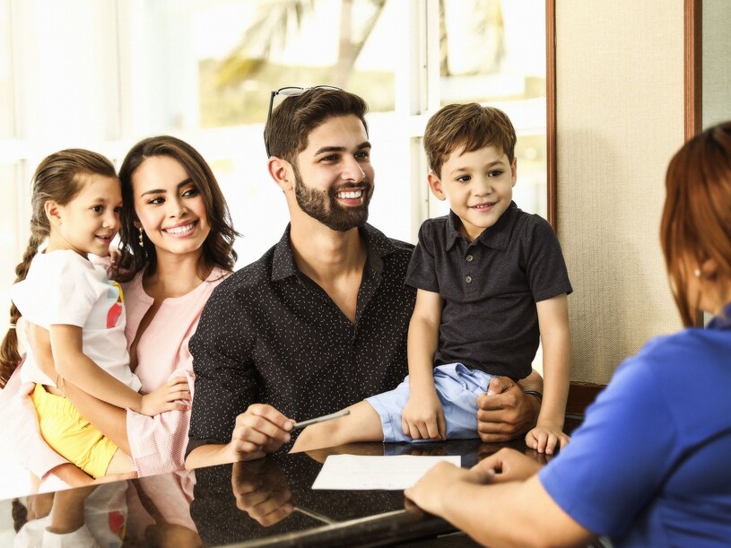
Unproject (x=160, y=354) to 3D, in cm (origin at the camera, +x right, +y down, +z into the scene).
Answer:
(-59, 23, 263)

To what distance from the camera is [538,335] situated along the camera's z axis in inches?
80.9

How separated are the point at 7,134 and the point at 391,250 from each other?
9.39ft

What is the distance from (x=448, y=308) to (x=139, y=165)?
43.0 inches

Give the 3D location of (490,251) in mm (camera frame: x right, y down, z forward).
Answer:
(277, -50, 2053)

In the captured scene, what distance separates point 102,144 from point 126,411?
2318 mm

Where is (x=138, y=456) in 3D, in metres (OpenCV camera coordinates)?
(-0.61, 0.49, 2.45)

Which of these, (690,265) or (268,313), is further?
(268,313)

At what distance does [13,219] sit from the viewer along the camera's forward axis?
14.7 feet

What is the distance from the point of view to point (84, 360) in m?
2.44

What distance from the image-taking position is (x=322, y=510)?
1.38 m

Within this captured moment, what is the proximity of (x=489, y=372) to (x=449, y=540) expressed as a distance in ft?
1.51

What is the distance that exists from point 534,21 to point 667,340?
219 centimetres

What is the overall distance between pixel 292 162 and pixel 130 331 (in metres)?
0.76

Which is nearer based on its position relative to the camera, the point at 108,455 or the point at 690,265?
the point at 690,265

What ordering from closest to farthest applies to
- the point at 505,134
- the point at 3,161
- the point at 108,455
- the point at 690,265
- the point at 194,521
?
the point at 690,265 < the point at 194,521 < the point at 505,134 < the point at 108,455 < the point at 3,161

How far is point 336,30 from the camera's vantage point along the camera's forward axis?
380 cm

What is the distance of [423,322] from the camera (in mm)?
2105

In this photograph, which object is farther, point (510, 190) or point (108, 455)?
point (108, 455)

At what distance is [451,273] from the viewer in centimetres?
209

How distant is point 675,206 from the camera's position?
1.05m

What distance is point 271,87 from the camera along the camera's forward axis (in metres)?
4.15

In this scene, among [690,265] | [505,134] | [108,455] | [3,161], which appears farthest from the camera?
[3,161]
